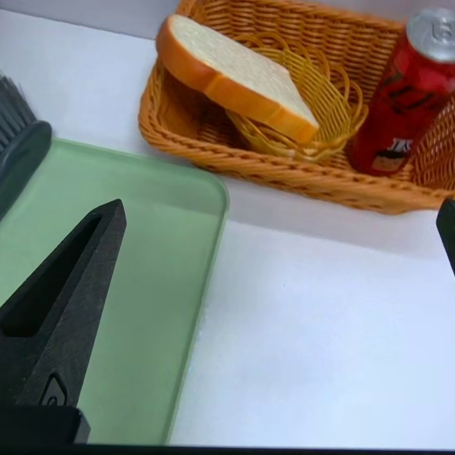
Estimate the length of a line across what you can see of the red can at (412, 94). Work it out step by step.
Real size: about 5.2 cm
Edge pixels: (381, 79), (441, 109)
Apparent size = sqrt((441 - 381)^2 + (109 - 79)^2) = 67 px
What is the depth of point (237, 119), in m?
0.332
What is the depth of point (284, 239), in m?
0.389
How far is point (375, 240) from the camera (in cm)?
39.7
